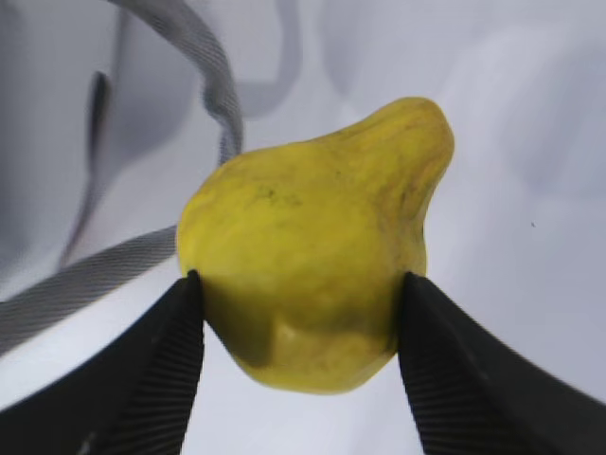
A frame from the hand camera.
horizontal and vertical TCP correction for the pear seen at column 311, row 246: right 0 cm, up 2 cm
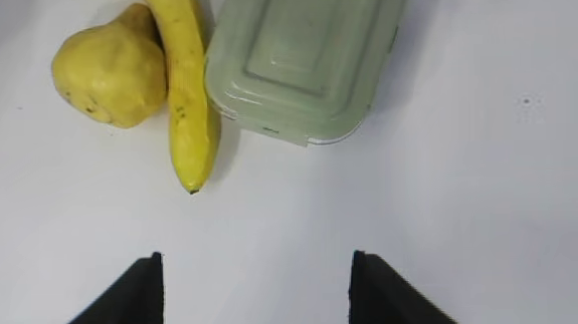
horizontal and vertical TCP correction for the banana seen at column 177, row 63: left 5 cm, up 1 cm
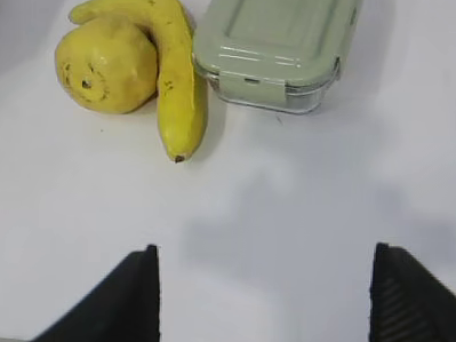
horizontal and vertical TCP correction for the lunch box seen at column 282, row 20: right 2 cm, up 1 cm
